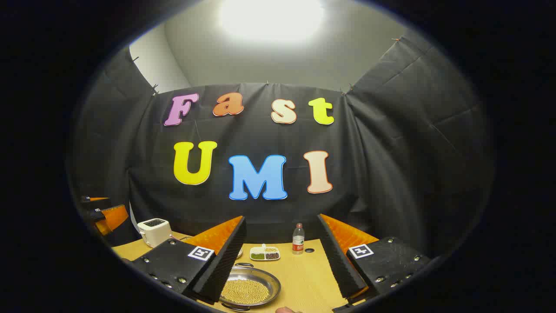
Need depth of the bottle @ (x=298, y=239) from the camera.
around 0.599 meters
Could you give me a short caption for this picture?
A two-jawed gripper reaches over a table in front of a black curtain decorated with colourful letters.
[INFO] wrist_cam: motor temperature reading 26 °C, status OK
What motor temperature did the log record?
The log recorded a motor temperature of 26 °C.
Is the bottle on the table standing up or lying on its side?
The bottle is standing upright.
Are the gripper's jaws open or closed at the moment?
The gripper is open, with a wide gap between its two jaws.
